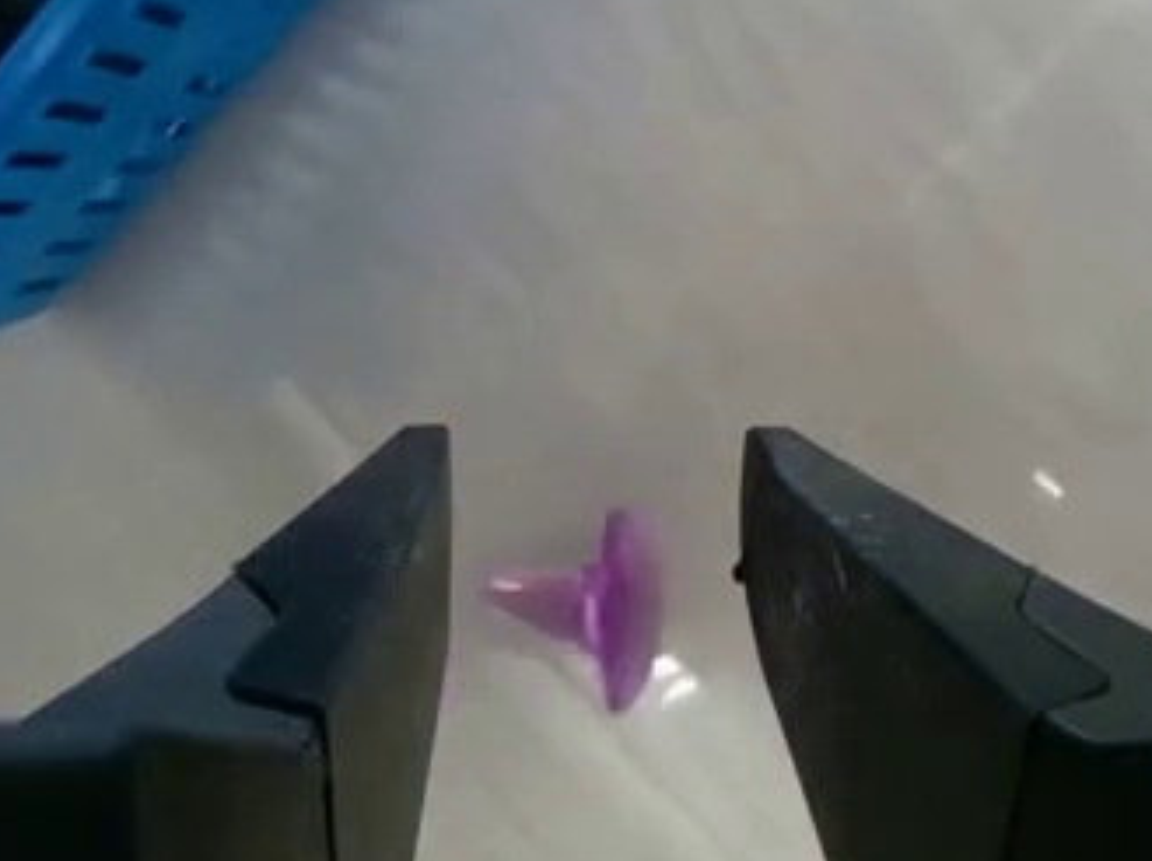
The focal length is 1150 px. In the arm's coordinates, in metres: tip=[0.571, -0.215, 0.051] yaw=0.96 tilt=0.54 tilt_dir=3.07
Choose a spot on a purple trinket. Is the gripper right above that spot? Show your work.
Purple trinket: pixel (597, 607)
Going straight down, the gripper lands at: (687, 475)
Gap right in the picture ~ -0.012 m
Gap up in the picture ~ -0.017 m
Picture right, in the arm's axes = (cos(yaw), sin(yaw)) = (cos(0.96), sin(0.96)) = (0.574, 0.819)
Picture up, in the arm's axes = (-sin(yaw), cos(yaw)) = (-0.819, 0.574)
Move = gap right * picture right + gap up * picture up = -0.012 * (0.574, 0.819) + (-0.017) * (-0.819, 0.574) = (0.007, -0.020) m
Goal = tip + move = (0.571, -0.215) + (0.007, -0.020) = (0.578, -0.235) m
Length of the move = sqrt(0.007**2 + (-0.020)**2) = 0.021 m
Lined up (within 0.02 m)? 0.021 >= 0.02, so no
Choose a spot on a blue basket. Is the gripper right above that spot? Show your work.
Blue basket: pixel (155, 8)
Going straight down, the gripper lands at: (687, 475)
Gap right in the picture ~ -0.047 m
Gap up in the picture ~ 0.049 m
Picture right, in the arm's axes = (cos(yaw), sin(yaw)) = (cos(0.96), sin(0.96)) = (0.574, 0.819)
Picture up, in the arm's axes = (-sin(yaw), cos(yaw)) = (-0.819, 0.574)
Move = gap right * picture right + gap up * picture up = -0.047 * (0.574, 0.819) + 0.049 * (-0.819, 0.574) = (-0.067, -0.010) m
Goal = tip + move = (0.571, -0.215) + (-0.067, -0.010) = (0.504, -0.225) m
Length of the move = sqrt((-0.067)**2 + (-0.010)**2) = 0.068 m
Lined up (within 0.02 m)? 0.068 >= 0.02, so no
